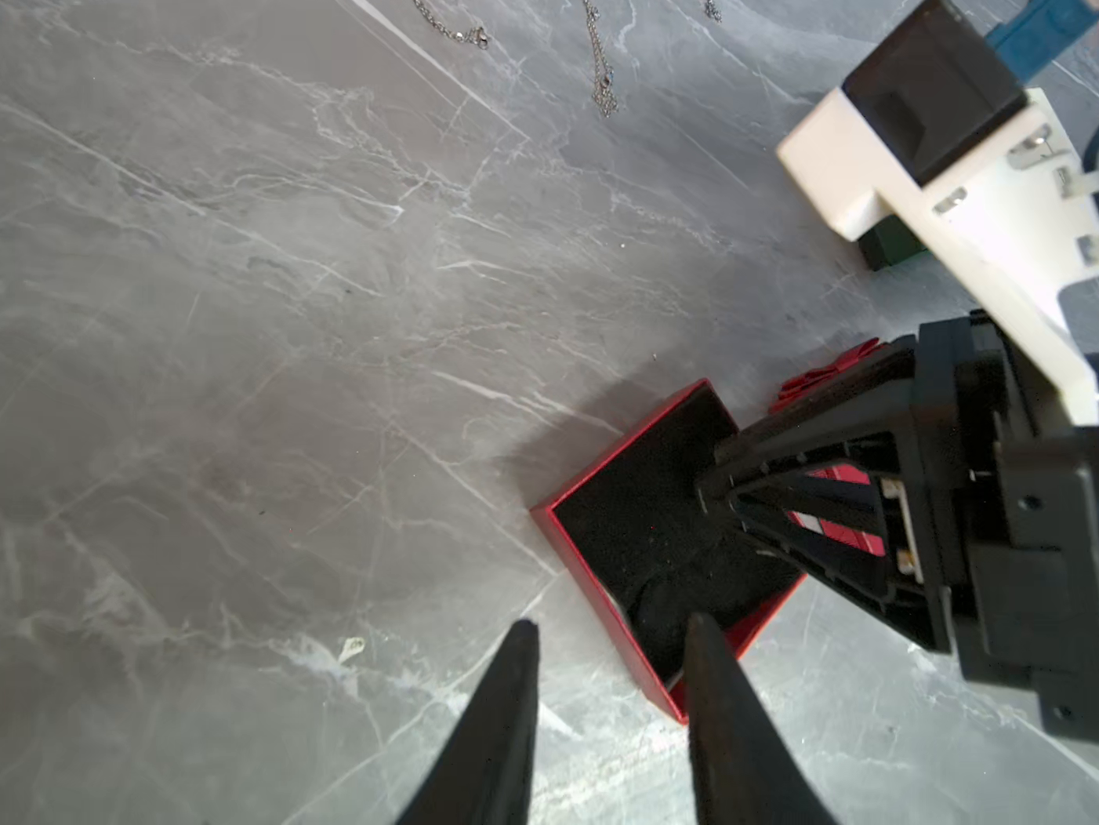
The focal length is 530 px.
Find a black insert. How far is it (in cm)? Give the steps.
Position in the image: (638, 505)
Edges: (628, 444), (740, 618)
Span in pixels = √((740 − 628)² + (618 − 444)²) = 207 px
Actual span ≈ 7.6 cm
Distance = focal length × actual span ÷ span in pixels = 530 × 7.6 ÷ 207 = 19.5 cm
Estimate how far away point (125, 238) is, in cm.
18.3
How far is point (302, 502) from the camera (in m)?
0.180
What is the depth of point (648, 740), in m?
0.199
